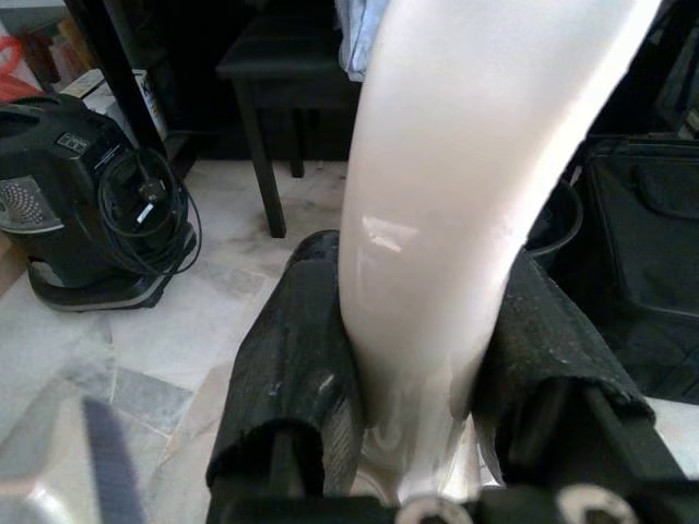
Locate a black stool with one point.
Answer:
(280, 78)

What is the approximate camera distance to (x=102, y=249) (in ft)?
2.77

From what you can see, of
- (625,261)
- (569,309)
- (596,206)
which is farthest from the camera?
(596,206)

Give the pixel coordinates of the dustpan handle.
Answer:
(482, 174)

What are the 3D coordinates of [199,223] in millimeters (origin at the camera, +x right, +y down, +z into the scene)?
(-397, -94, 1152)

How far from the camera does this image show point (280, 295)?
0.06m

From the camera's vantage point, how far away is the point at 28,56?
4.273 ft

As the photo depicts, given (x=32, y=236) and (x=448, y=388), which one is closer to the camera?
(x=448, y=388)

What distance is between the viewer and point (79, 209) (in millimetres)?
799

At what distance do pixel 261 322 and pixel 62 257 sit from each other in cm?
97.8

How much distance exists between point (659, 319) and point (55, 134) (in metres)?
1.02

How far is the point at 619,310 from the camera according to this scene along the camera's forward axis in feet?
2.26

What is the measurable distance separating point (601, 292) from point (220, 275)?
31.25 inches

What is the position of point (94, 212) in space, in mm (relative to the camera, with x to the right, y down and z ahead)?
(-470, -86, 800)

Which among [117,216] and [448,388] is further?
[117,216]

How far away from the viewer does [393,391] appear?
0.06 m

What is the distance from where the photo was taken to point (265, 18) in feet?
2.94

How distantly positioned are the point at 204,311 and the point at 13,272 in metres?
0.51

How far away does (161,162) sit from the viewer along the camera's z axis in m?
0.90
